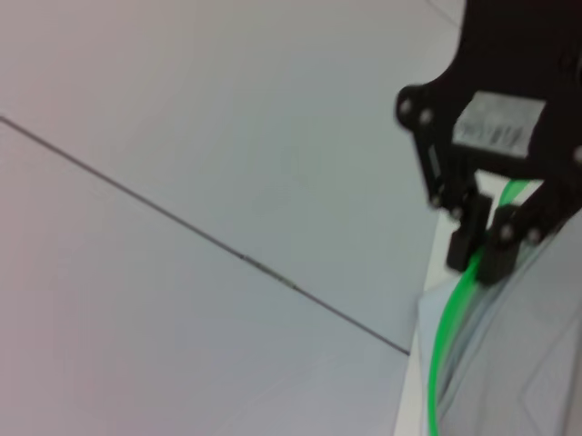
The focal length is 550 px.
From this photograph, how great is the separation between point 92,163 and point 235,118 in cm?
11.7

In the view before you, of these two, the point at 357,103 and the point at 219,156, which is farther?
the point at 357,103

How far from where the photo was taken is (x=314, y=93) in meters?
0.49

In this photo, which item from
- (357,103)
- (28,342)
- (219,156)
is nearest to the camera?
(28,342)

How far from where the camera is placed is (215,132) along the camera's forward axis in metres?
0.43

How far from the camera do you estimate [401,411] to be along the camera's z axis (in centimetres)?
44.1

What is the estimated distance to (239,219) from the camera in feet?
1.37

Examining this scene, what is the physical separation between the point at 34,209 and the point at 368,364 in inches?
10.66

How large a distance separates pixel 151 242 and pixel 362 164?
20.6cm

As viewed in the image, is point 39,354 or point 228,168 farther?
point 228,168

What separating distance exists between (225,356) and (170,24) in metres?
0.25

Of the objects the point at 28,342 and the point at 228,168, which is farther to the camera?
the point at 228,168

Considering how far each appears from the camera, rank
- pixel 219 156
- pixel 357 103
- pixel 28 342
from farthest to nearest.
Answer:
pixel 357 103, pixel 219 156, pixel 28 342

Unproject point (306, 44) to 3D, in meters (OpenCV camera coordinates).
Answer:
(0.019, -0.158, 0.497)

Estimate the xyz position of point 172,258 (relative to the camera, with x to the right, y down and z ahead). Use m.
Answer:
(-0.078, 0.027, 0.386)

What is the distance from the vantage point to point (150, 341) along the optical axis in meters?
0.37

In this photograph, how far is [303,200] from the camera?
0.45 m

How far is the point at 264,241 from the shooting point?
42.3 centimetres

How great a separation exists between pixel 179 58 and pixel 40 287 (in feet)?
0.65

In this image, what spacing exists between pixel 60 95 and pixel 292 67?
196 millimetres

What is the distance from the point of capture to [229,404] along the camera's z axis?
0.38 m

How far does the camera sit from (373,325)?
45.4cm

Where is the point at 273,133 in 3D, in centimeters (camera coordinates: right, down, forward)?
(-1.0, -7.1, 45.2)
